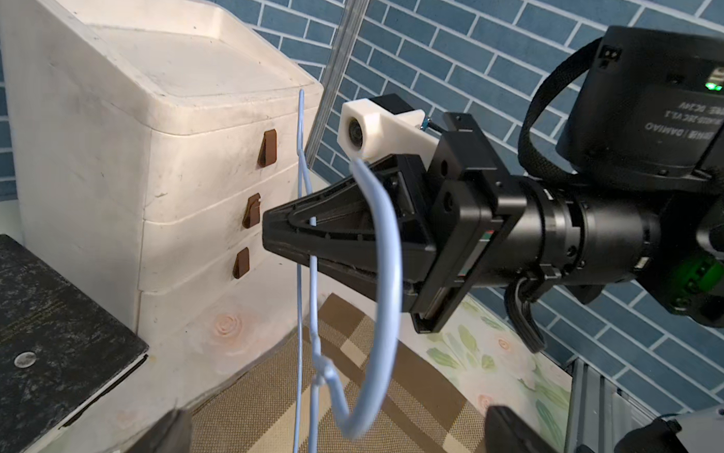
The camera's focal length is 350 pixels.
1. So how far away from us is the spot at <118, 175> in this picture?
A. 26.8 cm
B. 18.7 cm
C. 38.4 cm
A. 26.8 cm
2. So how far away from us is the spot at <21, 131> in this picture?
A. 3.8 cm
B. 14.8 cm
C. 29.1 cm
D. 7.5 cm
C. 29.1 cm
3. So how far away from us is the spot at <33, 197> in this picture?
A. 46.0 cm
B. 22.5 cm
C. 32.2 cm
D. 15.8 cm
C. 32.2 cm
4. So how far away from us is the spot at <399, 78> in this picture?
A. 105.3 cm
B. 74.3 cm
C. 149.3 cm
B. 74.3 cm
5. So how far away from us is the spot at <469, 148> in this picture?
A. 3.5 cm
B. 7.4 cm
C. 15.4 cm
C. 15.4 cm
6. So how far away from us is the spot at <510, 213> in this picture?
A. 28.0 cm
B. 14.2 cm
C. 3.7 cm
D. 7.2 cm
B. 14.2 cm
